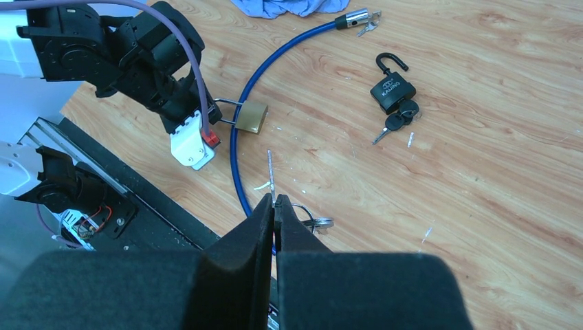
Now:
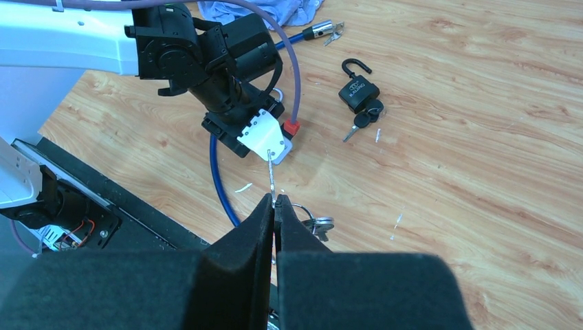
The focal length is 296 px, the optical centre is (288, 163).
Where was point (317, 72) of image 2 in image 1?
[349, 66]
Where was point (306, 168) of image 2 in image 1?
[331, 169]
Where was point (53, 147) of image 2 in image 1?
[73, 128]
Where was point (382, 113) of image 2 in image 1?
[417, 116]
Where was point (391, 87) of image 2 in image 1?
[429, 87]
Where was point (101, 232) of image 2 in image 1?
[118, 220]
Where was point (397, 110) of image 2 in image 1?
[434, 113]
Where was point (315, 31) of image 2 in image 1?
[349, 20]
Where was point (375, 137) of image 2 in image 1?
[407, 141]
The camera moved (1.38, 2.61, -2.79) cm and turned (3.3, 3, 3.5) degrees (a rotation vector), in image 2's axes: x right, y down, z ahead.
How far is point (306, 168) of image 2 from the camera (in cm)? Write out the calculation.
Match in image 1: (331, 169)
Lens distortion: small
Without the rotation = (331, 169) rotated by (-3.3, -3, -3.5) degrees = (316, 184)
Parallax in y = 184 - 168 = 16 px
Pixels from centre = 184 - 163 = 21 px
Depth = (focal length * move down - pixels from centre * move ahead) / parallax = (296 * 2.61 - 21 * (-2.79)) / 16 = (772.56 - (-58.59)) / 16 = 831.15 / 16 = 51.9 cm
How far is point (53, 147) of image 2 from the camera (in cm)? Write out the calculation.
Match in image 1: (73, 128)
Lens distortion: small
Without the rotation = (73, 128) rotated by (-3.3, -3, -3.5) degrees = (48, 158)
Parallax in y = 158 - 147 = 11 px
Pixels from centre = 158 - 163 = -5 px
Depth = (focal length * move down - pixels from centre * move ahead) / parallax = (296 * 2.61 - (-5) * (-2.79)) / 11 = (772.56 - 13.95) / 11 = 758.61 / 11 = 69.0 cm
